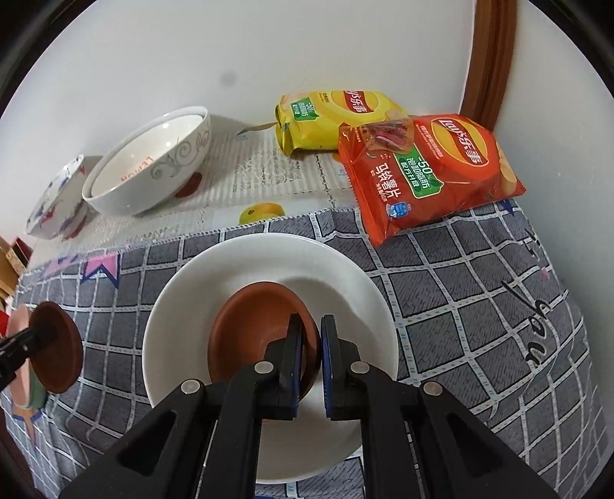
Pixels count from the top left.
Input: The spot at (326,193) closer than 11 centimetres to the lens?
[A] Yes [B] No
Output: [B]
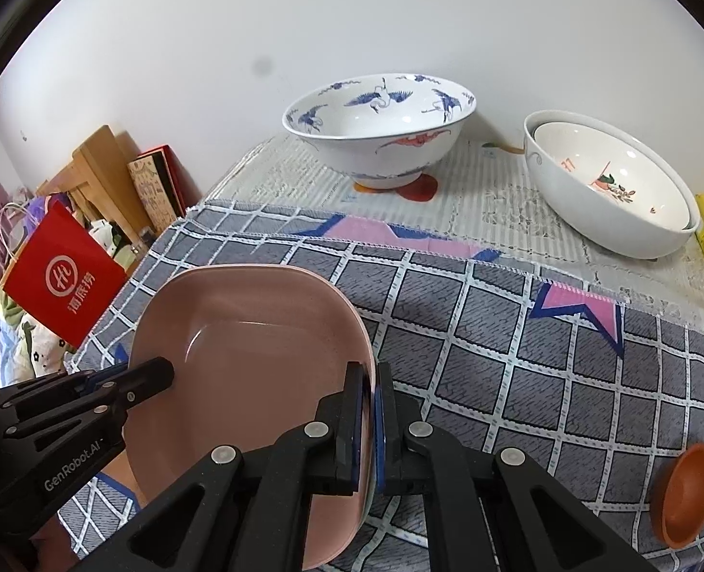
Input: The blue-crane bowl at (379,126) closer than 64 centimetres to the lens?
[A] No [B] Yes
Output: [B]
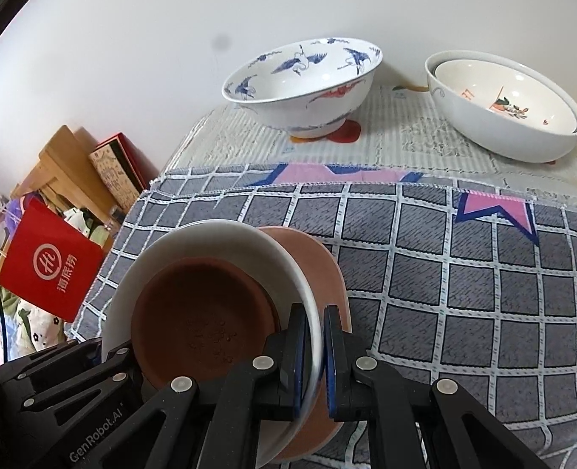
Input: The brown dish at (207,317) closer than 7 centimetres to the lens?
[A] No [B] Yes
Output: [A]
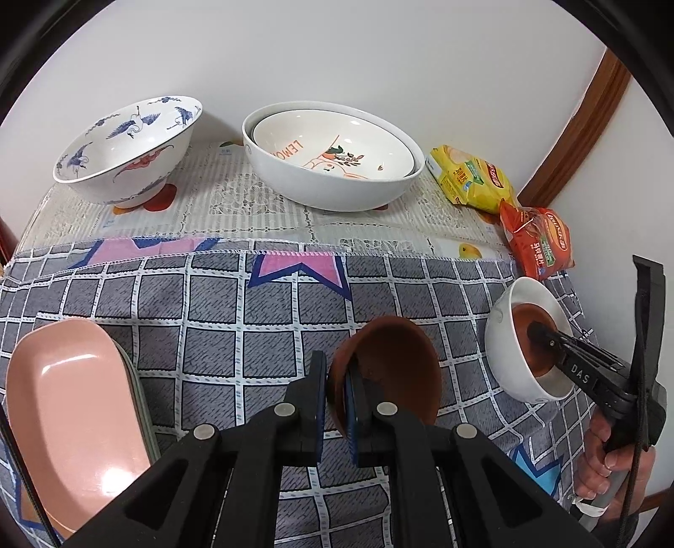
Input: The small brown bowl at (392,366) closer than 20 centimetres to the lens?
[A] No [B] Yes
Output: [B]
